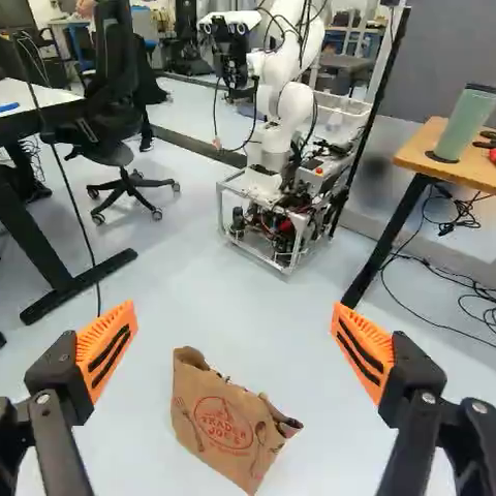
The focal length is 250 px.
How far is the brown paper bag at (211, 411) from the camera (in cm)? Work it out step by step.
Physical size ≈ 33.3 cm
Opposite edges: (171, 382), (275, 458)
Size in pixels = sqrt((275 - 171)^2 + (458 - 382)^2) = 129 px
Distance from the camera = focal length * physical size / size in pixels = 250 * 33.3 / 129 = 64.5 cm
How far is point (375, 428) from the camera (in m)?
0.83
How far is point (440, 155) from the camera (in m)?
0.72
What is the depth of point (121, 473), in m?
0.74
